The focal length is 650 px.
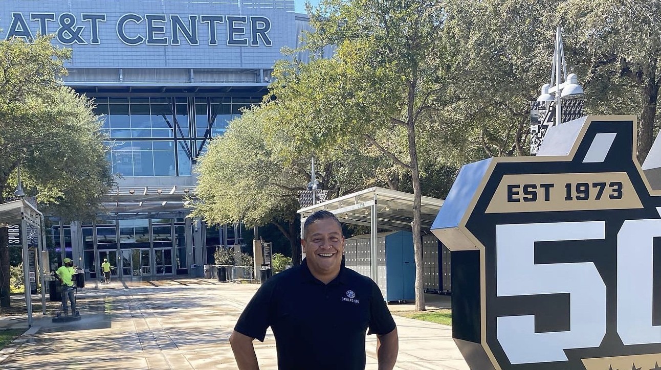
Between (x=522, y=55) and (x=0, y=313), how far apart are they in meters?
17.6

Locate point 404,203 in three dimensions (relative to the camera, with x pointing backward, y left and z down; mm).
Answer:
(-17141, -1960, 478)

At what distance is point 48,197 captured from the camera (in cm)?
2531

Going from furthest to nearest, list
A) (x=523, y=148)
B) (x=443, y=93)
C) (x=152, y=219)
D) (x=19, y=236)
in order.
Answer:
(x=152, y=219), (x=19, y=236), (x=523, y=148), (x=443, y=93)

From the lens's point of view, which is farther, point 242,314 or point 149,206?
point 149,206

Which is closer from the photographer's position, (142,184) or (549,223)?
(549,223)

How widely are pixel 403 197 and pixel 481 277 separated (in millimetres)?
11805

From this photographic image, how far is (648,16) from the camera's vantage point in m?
12.2

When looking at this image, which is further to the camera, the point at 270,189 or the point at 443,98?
the point at 270,189

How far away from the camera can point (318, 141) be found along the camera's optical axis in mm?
15094

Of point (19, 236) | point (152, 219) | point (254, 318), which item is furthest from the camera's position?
point (152, 219)

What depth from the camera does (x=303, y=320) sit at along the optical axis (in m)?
3.23

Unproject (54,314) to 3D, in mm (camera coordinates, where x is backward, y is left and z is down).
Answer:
(-19656, 8320, 3917)

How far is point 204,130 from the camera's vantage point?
56.4 meters

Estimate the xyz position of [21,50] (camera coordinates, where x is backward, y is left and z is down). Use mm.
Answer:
(-17875, 8493, -3688)

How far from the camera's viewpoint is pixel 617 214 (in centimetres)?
459

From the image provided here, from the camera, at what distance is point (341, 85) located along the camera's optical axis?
48.4 ft

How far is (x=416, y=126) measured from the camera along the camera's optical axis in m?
17.9

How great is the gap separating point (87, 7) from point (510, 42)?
48334mm

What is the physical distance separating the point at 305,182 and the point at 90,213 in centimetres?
949

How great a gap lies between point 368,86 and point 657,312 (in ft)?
34.5

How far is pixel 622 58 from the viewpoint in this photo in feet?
44.0

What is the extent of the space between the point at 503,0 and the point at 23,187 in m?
19.5
